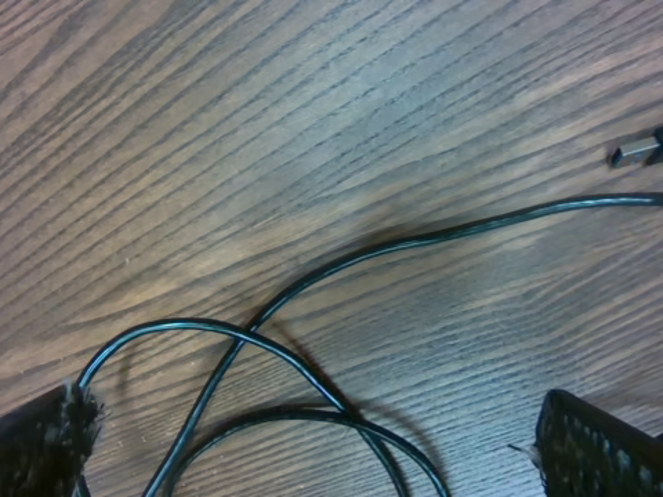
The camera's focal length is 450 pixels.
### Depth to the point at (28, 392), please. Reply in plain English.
I'd estimate 219 millimetres.

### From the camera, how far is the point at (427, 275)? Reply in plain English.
188 millimetres.

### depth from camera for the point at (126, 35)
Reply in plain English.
Estimated at 189 millimetres.

